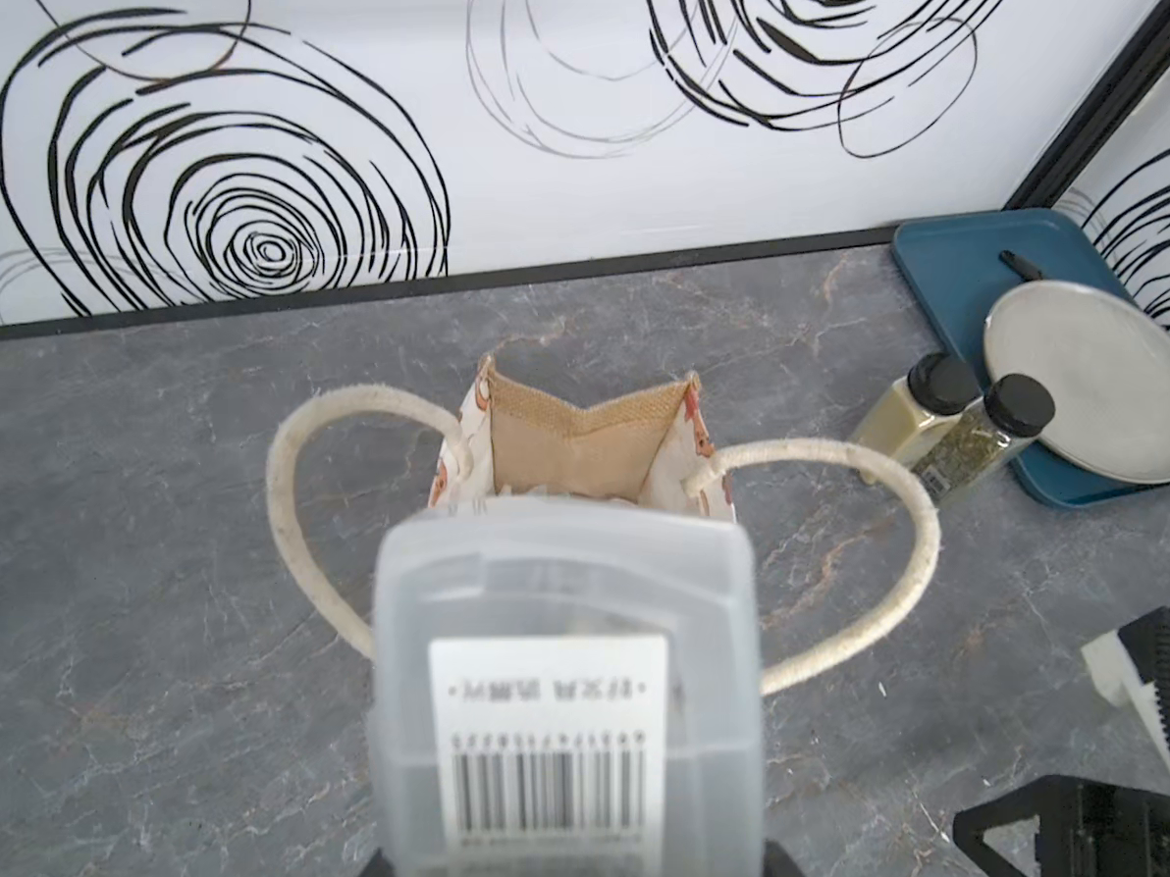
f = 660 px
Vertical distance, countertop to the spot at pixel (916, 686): 0 mm.
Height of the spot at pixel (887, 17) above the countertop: 178 mm.
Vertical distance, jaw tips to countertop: 333 mm.
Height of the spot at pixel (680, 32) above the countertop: 170 mm.
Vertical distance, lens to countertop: 440 mm.
